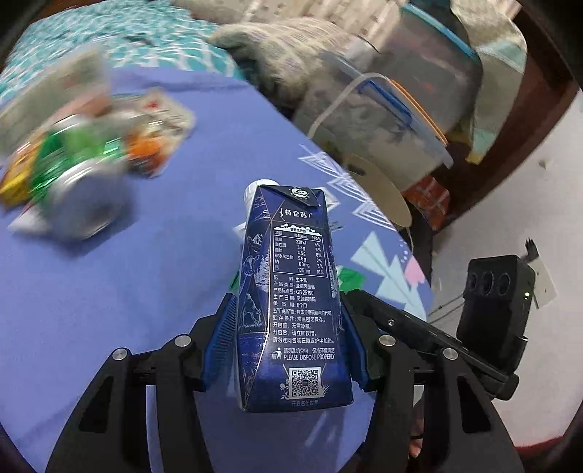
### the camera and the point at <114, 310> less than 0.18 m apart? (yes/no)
Yes.

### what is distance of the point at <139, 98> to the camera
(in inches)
7.4

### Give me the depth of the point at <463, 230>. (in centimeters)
94.5

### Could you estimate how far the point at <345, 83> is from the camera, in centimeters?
44.7

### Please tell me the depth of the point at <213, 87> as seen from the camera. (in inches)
14.1

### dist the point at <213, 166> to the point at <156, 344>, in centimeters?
19.3

